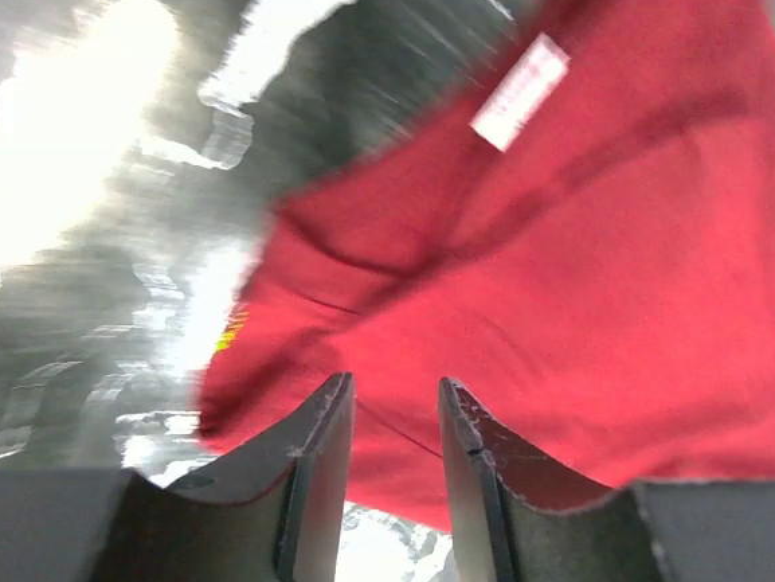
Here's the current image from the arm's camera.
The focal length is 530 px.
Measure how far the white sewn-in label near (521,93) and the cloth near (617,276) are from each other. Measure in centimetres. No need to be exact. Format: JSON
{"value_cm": 9}
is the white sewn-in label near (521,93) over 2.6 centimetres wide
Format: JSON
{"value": false}
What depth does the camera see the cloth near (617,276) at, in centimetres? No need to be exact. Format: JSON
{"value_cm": 22}
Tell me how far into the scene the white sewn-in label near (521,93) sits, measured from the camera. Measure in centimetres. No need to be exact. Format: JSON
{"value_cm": 17}
